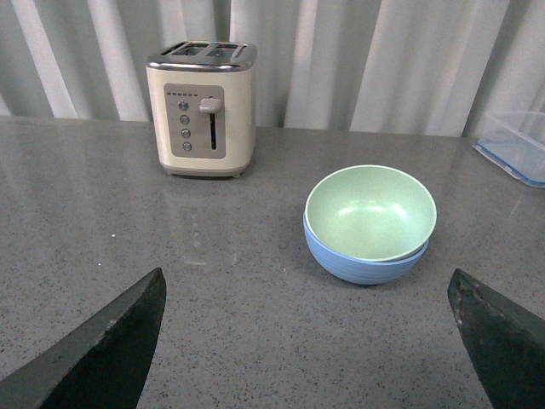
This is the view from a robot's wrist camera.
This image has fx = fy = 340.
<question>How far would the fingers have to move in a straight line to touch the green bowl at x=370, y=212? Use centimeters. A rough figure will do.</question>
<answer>33</answer>
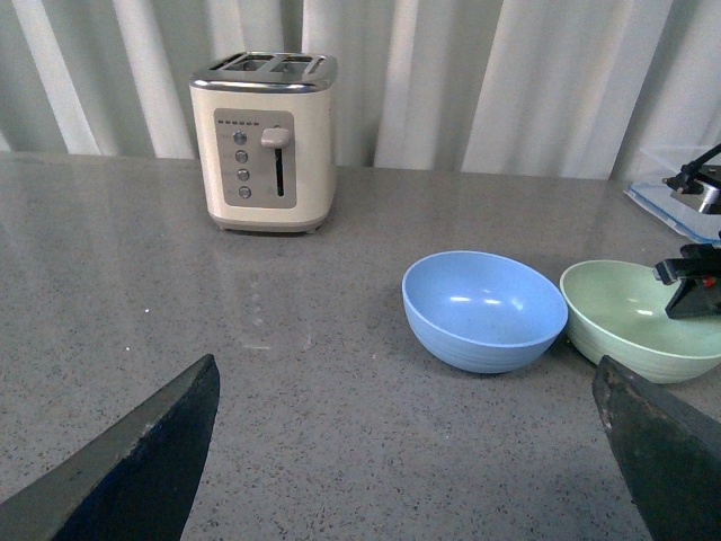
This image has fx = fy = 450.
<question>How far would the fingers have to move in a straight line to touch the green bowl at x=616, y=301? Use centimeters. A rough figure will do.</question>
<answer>40</answer>
